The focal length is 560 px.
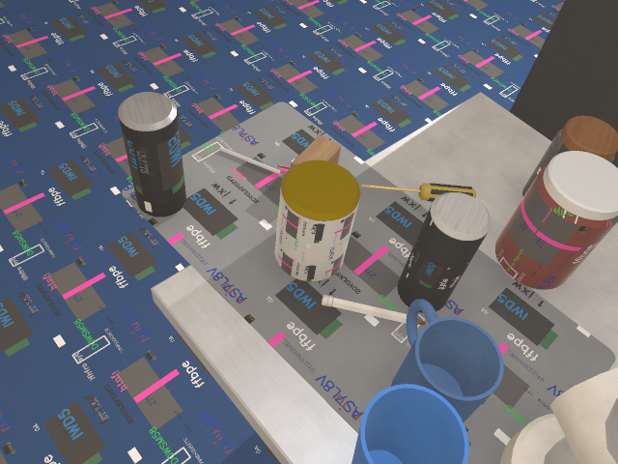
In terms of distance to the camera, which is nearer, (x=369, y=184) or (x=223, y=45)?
(x=369, y=184)

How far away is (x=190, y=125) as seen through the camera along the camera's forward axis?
166.7 cm

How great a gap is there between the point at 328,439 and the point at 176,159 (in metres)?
0.300

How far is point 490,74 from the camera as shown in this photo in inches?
77.87

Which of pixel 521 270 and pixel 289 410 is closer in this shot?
pixel 289 410

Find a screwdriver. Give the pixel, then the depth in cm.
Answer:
(431, 189), 64.8 cm

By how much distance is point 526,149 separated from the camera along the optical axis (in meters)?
0.740

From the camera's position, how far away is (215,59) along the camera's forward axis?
1.868m

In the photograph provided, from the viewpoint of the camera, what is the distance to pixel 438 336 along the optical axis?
0.487 metres

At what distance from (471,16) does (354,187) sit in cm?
195.7

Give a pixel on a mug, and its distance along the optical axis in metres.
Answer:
[451, 359], 0.512 metres

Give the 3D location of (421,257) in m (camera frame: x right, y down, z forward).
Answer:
(0.103, 0.023, 0.511)

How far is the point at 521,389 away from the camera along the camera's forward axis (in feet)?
1.743

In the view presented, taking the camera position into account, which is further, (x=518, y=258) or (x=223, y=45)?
(x=223, y=45)

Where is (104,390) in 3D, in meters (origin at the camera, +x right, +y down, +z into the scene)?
(-0.426, 0.329, 1.165)

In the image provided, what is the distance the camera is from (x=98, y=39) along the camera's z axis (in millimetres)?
1868

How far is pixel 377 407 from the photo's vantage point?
1.324 feet

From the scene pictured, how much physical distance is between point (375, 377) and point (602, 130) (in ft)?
1.178

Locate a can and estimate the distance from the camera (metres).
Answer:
[443, 248], 0.482 metres

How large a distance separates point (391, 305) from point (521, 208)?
0.164m
